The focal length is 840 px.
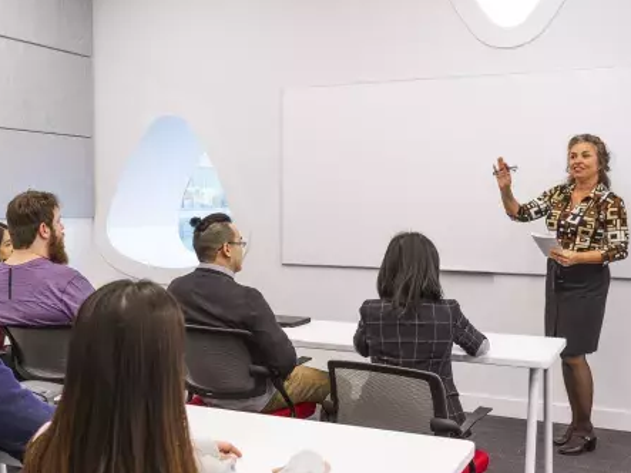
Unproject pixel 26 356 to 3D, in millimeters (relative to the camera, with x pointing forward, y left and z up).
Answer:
(3127, 1111, -464)

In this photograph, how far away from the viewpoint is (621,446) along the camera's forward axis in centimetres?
433

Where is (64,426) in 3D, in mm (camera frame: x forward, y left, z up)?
(1169, 359, -273)

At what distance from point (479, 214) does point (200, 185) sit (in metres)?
2.55

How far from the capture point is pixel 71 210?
19.0 feet

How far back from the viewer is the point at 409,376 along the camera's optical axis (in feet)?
8.07

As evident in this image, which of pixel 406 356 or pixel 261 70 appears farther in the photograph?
pixel 261 70

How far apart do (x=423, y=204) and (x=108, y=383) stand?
3.99 m

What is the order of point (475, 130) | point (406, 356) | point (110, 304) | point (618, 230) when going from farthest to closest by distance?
point (475, 130)
point (618, 230)
point (406, 356)
point (110, 304)

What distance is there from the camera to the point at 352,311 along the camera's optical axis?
5.22 meters

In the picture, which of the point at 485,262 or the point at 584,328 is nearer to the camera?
the point at 584,328

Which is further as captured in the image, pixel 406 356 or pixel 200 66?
pixel 200 66

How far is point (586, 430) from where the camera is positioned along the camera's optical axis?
424 cm

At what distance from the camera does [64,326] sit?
119 inches

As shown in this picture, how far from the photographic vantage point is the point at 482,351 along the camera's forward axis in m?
2.98

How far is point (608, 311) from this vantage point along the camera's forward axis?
4632mm

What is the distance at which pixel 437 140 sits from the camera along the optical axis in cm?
496

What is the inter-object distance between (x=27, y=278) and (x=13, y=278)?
6 cm

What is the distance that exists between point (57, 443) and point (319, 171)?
421 cm

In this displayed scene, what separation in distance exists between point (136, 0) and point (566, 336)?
12.1 feet

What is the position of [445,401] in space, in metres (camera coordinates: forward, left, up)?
(2.45, -0.37, -0.47)

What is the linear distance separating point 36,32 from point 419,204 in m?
2.77

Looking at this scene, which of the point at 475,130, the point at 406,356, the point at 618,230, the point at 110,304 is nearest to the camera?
the point at 110,304
